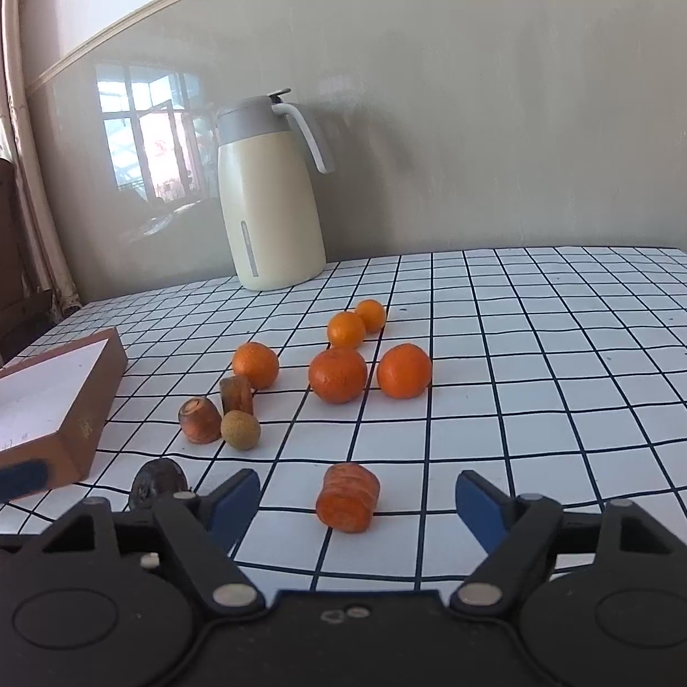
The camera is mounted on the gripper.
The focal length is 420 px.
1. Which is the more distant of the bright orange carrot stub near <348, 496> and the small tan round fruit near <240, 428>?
The small tan round fruit lies farther out.
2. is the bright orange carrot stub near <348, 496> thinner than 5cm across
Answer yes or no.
Yes
